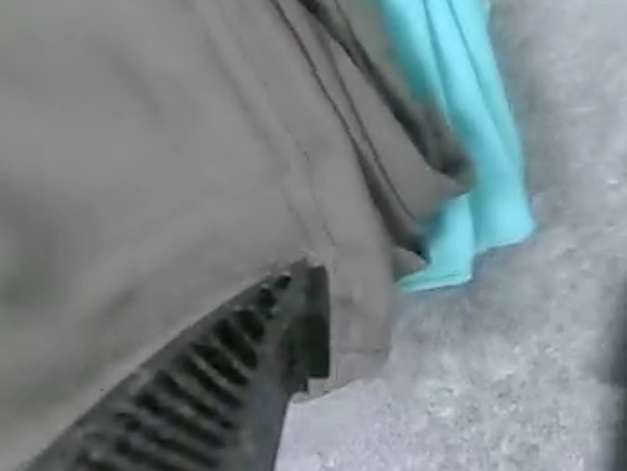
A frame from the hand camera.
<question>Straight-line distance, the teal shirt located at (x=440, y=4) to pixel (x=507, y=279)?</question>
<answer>around 8.0 cm</answer>
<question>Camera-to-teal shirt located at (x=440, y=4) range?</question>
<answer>around 18.3 cm</answer>
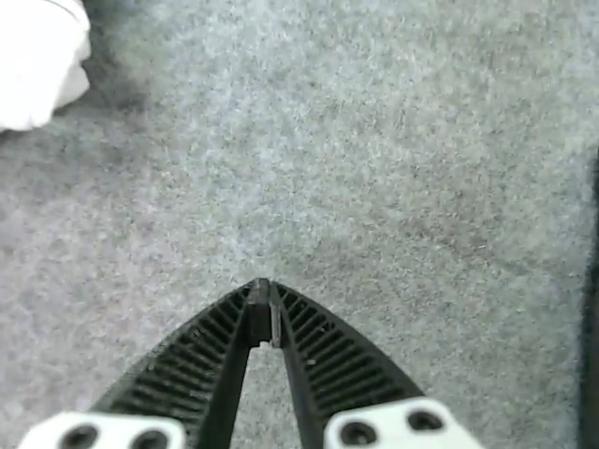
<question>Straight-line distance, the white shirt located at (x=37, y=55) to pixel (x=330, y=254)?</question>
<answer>around 10.5 cm</answer>
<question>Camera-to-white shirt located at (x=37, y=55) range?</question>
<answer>around 11.1 cm</answer>
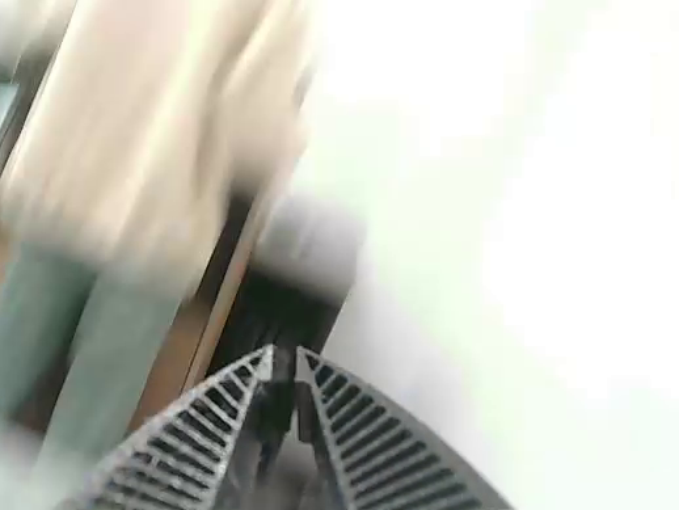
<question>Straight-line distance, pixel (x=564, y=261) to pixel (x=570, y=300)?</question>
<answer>around 9.6 cm</answer>
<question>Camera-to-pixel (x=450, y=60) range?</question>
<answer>around 159.1 cm</answer>
